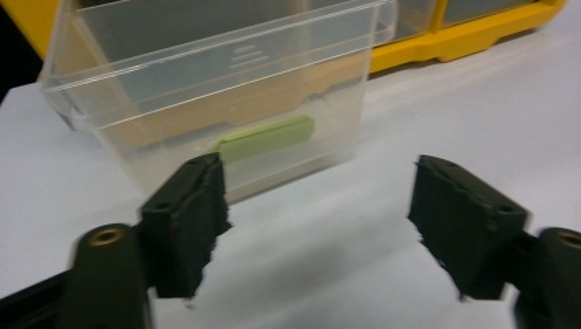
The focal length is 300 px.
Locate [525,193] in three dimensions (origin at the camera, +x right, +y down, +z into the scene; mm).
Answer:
(132, 16, 166)

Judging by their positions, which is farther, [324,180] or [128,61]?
[324,180]

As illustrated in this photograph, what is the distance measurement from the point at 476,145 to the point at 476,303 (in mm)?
104

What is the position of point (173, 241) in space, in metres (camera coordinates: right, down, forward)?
(-0.027, 0.018, 0.068)

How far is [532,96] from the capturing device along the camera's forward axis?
22.1cm

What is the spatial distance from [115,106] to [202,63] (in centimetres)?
2.9

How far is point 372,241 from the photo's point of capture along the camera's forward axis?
0.507 feet

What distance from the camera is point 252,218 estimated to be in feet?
0.552

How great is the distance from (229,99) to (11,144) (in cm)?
21.8

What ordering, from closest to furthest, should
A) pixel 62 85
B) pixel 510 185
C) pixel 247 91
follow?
pixel 62 85 → pixel 247 91 → pixel 510 185

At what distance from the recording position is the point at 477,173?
0.584ft

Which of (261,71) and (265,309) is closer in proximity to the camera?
(261,71)

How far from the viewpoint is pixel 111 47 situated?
6.47 inches

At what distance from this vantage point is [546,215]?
15.7cm

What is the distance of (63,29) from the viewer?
0.114 meters

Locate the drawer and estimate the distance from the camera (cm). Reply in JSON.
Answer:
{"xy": [204, 88], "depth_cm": 9.6}

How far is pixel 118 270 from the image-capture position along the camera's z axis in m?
0.056

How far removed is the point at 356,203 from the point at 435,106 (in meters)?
0.109
